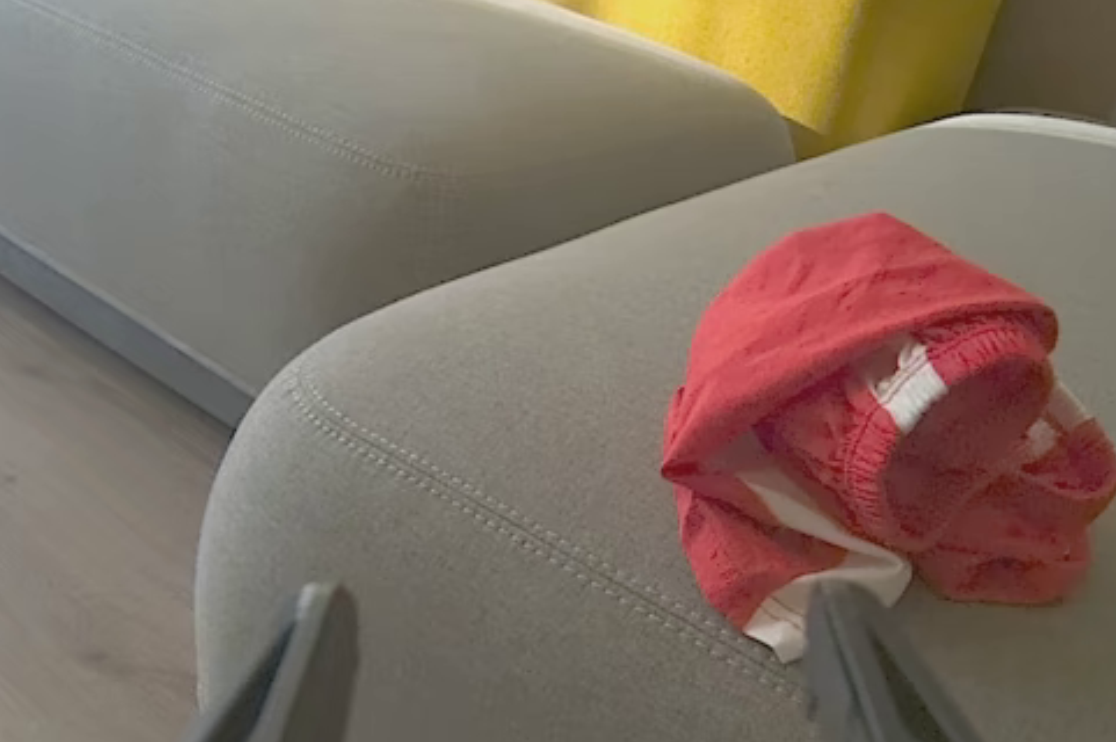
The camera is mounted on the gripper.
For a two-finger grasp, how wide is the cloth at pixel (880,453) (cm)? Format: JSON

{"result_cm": 13.9}

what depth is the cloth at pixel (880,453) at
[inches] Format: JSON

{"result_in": 14.8}

